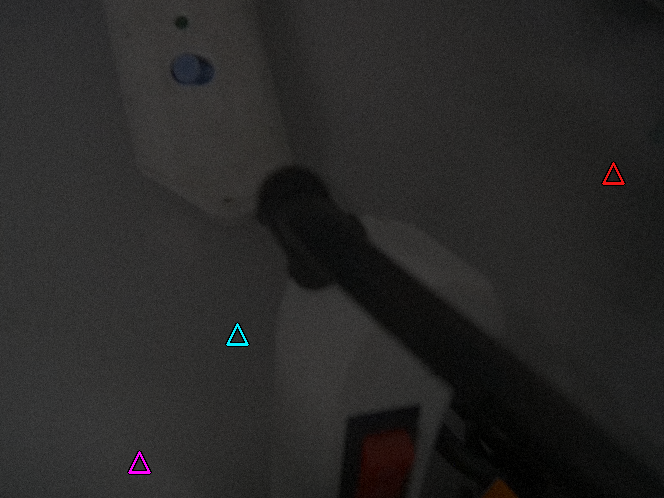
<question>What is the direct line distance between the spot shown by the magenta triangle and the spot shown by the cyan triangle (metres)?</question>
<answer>0.037 m</answer>
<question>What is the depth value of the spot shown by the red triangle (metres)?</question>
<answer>0.156 m</answer>
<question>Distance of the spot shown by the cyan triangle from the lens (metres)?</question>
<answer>0.143 m</answer>
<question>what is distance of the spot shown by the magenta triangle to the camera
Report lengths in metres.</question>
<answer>0.137 m</answer>
